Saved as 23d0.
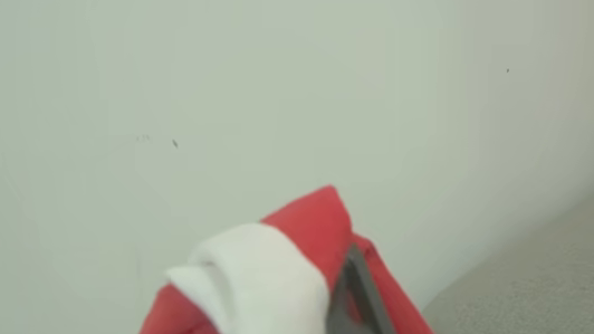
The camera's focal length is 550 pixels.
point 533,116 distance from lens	37.0 inches
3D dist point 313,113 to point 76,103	11.3 inches
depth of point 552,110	38.1 inches
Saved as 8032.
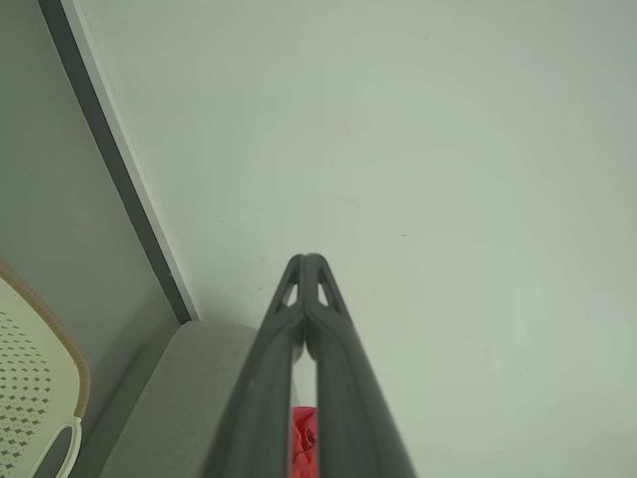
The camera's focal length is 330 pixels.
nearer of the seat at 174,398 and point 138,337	The seat at 174,398
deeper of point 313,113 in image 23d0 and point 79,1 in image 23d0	Point 313,113 in image 23d0
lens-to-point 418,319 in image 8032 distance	28.0 inches
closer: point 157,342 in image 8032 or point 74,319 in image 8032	Point 74,319 in image 8032
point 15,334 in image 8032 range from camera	13.3 inches
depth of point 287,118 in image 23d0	27.3 inches
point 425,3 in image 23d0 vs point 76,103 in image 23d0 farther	Point 425,3 in image 23d0
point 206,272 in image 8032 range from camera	29.1 inches
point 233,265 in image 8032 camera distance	28.7 inches
